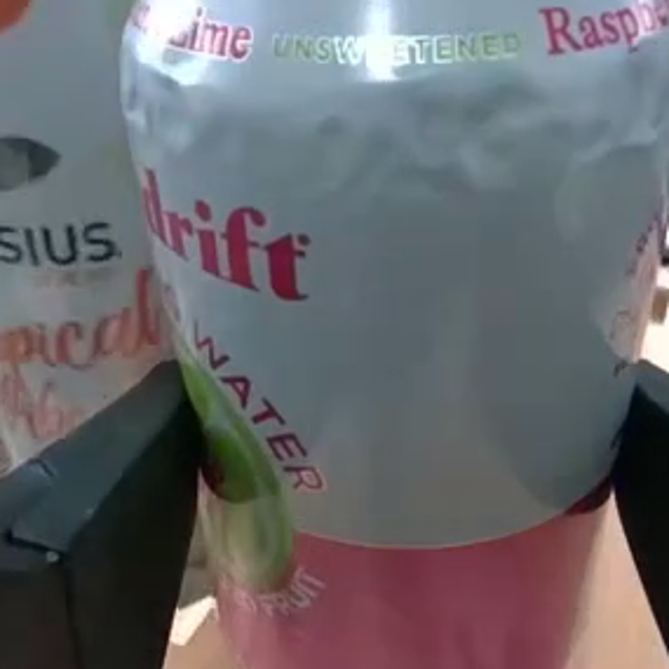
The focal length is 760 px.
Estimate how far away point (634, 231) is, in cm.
7.3
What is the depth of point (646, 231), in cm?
7.4
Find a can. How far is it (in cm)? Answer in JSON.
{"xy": [409, 62], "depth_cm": 5.8}
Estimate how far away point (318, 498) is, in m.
0.083
